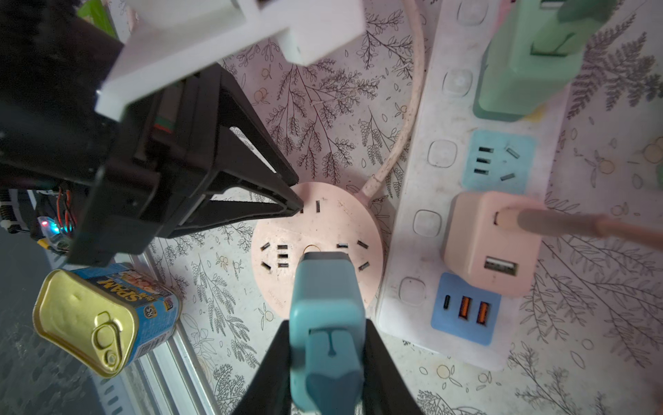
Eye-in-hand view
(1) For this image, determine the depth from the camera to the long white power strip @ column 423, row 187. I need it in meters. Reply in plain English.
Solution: The depth is 0.149 metres.
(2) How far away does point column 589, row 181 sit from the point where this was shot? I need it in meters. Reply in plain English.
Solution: Looks like 0.151 metres.
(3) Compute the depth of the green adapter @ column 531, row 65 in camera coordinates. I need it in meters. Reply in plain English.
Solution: About 0.096 metres.
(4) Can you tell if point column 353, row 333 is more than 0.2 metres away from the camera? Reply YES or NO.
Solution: NO
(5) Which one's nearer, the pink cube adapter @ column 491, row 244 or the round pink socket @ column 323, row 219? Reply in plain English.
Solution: The pink cube adapter, it seems.
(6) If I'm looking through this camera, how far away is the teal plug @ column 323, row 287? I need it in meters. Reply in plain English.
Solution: It's roughly 0.083 metres from the lens.
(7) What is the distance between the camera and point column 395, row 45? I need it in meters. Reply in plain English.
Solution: Its depth is about 0.184 metres.
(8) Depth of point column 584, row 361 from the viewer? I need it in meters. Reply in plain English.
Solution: It's roughly 0.150 metres from the lens.
